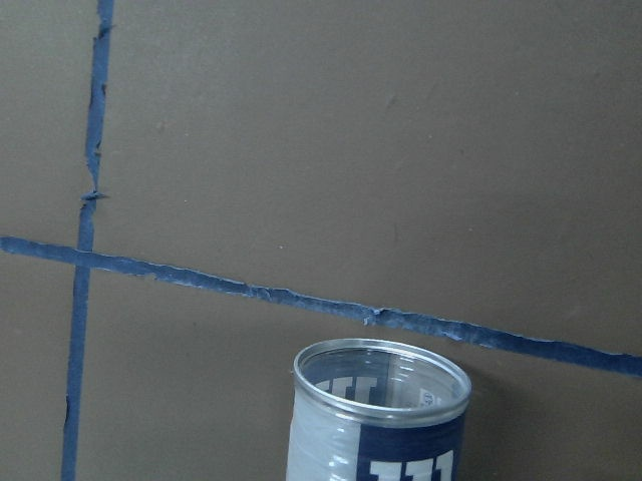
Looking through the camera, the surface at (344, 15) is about 23.2 cm away.
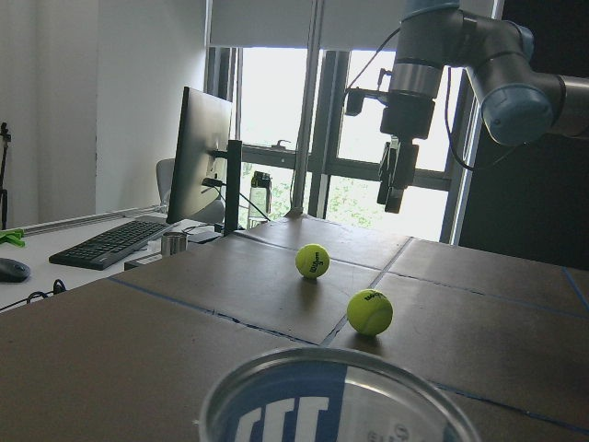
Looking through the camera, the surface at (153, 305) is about 65.4 cm away.
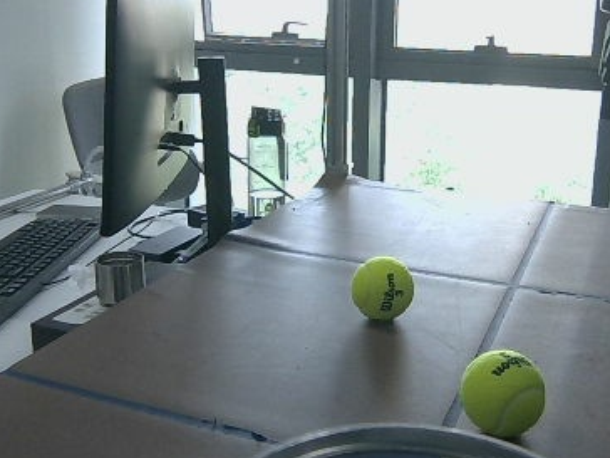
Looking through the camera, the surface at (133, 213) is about 107.7 cm away.
